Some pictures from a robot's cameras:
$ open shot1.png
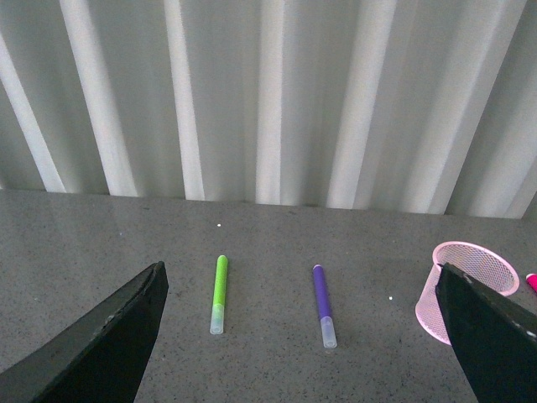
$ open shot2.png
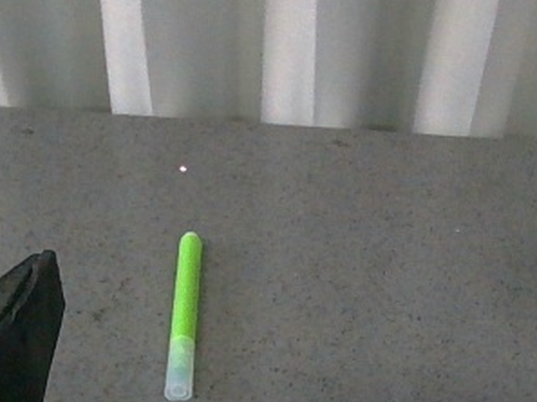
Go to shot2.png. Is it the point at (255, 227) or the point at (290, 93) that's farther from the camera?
The point at (290, 93)
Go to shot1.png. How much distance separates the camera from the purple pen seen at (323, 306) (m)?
Around 0.446 meters
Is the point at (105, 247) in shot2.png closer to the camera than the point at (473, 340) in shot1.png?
No
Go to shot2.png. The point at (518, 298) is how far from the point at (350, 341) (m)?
Around 0.129 meters
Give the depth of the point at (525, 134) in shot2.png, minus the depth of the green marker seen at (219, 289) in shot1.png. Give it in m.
0.246 meters
